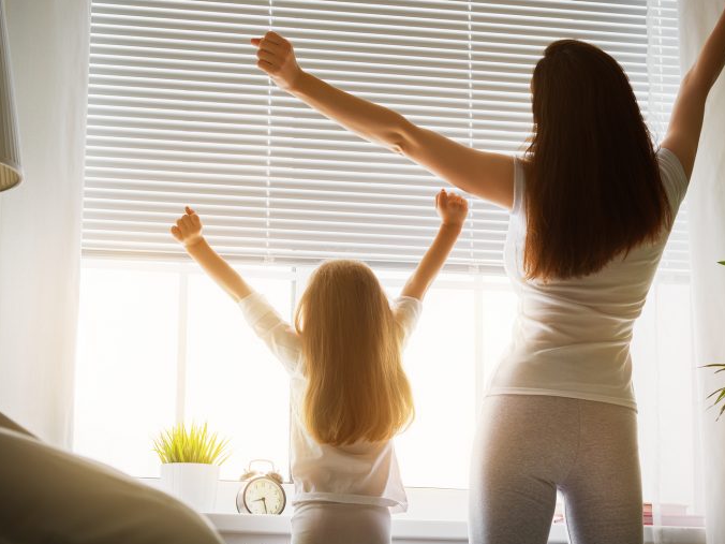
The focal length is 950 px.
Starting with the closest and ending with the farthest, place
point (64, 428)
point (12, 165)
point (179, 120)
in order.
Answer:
point (12, 165), point (64, 428), point (179, 120)

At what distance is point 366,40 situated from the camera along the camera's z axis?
2.79 m

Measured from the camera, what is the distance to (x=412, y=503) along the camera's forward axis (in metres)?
2.74

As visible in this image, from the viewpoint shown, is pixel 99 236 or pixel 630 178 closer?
pixel 630 178

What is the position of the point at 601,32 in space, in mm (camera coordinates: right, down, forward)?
(713, -717, 2918)

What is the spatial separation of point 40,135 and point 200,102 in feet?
1.60

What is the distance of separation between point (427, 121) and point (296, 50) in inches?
17.0

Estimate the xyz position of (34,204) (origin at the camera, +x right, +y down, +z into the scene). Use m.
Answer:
(-0.83, -0.17, 2.37)

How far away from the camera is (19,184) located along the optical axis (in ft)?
7.03

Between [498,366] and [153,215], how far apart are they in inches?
44.8

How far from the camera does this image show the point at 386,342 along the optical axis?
2.28m

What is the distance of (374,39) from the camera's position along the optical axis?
110 inches

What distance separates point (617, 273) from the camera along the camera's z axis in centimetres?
192

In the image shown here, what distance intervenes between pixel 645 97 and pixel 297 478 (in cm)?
156

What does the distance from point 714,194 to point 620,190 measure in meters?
0.88

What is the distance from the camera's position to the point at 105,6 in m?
2.69

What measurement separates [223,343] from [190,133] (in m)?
0.62

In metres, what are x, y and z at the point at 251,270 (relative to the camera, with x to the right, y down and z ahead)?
(-0.32, 0.00, 2.69)

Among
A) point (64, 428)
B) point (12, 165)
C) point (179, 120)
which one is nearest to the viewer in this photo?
point (12, 165)

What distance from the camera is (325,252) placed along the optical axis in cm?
267

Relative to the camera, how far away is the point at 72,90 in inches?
96.5

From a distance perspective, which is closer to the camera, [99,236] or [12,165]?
[12,165]

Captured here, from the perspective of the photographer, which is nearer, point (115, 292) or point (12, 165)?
point (12, 165)
